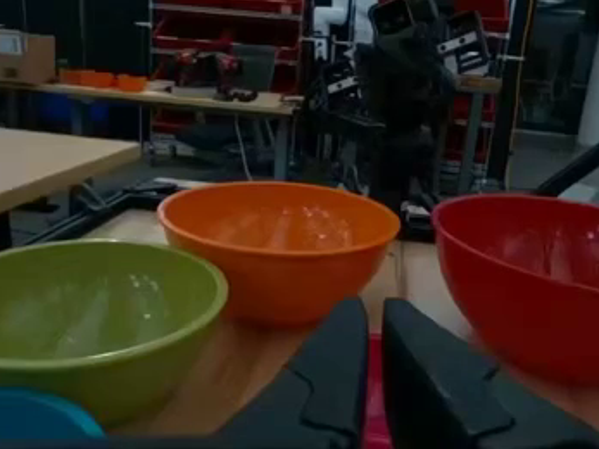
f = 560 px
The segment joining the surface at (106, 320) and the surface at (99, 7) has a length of 395.0 cm.
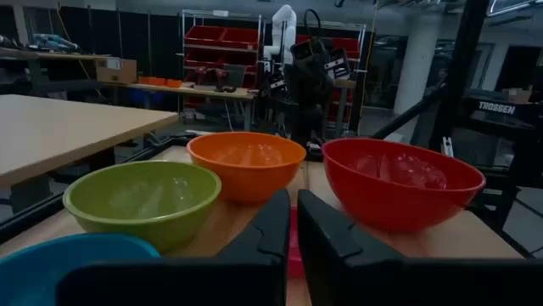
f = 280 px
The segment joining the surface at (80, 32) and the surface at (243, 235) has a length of 490.0 cm.
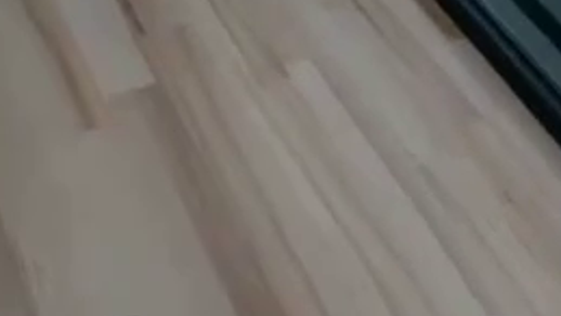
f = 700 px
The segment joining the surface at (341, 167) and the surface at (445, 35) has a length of 16.8 cm.
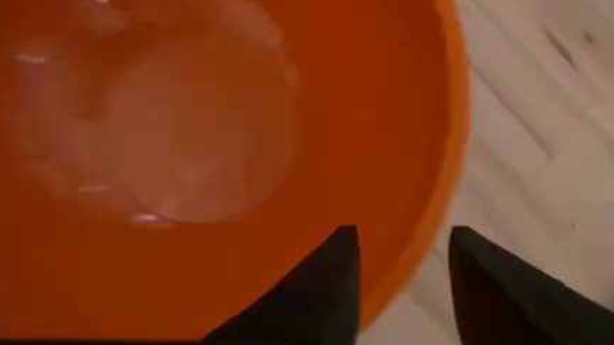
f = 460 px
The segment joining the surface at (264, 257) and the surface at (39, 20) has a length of 14.4 cm.
